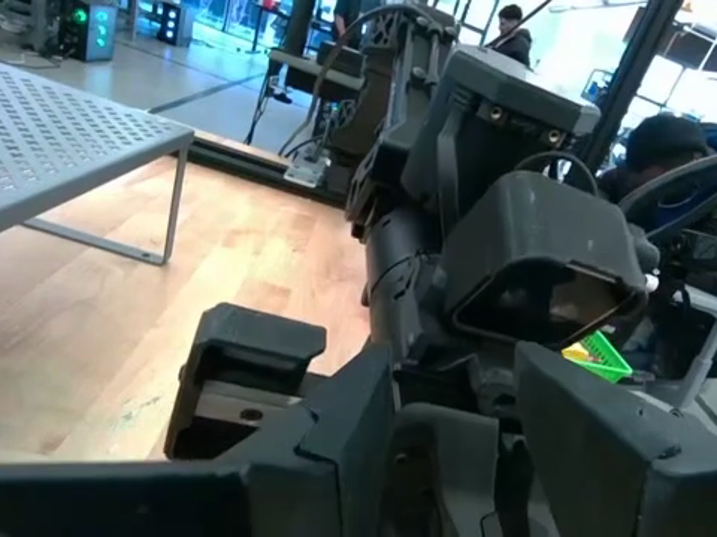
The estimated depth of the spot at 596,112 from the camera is 183 millimeters.
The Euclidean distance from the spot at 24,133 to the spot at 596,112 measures 326 millimeters.
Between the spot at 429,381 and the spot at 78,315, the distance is 336 millimeters.
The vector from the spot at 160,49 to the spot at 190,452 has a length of 5781 millimeters.
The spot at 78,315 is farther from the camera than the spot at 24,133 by 75 millimeters.
